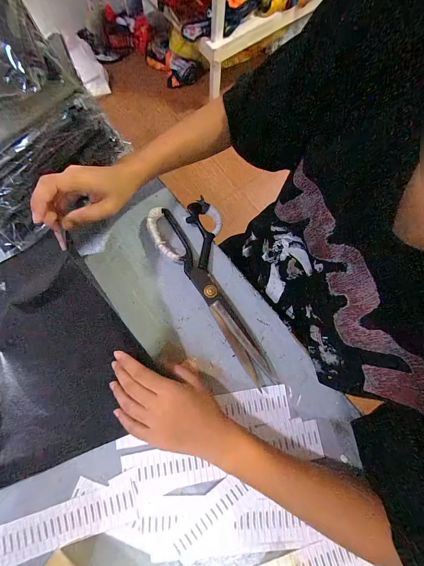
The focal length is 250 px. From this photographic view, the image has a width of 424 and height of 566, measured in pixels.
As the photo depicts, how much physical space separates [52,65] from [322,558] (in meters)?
0.629

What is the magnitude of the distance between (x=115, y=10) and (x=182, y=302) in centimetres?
178.5

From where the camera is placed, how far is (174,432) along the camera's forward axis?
0.270 meters

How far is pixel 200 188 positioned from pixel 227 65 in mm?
678

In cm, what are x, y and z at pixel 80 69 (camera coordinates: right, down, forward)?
(-63.8, -103.6, 122.6)

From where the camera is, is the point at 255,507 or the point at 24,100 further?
the point at 255,507

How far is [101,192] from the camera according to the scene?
288 millimetres

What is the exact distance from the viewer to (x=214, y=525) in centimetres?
30.4

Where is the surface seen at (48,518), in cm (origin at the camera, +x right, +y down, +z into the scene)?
(-19.5, 28.0, 30.1)

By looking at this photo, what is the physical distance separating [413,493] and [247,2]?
1.459 meters

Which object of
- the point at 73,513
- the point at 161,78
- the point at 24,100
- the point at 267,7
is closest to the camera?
the point at 24,100

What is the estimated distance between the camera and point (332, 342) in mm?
319

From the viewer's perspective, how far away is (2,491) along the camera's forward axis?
304mm

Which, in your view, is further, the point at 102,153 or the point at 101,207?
the point at 102,153

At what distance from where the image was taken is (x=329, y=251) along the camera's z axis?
0.290 meters

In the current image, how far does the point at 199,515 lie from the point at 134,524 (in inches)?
3.07

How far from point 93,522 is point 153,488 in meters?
0.078

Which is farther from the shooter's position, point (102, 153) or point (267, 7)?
point (267, 7)

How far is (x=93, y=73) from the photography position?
126.6cm

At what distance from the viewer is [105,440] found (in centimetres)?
32.2

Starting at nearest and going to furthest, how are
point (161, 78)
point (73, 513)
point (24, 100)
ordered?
point (24, 100), point (73, 513), point (161, 78)

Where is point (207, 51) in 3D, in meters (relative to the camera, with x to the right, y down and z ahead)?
(-0.017, -0.919, 1.001)

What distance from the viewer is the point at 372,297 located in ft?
0.814
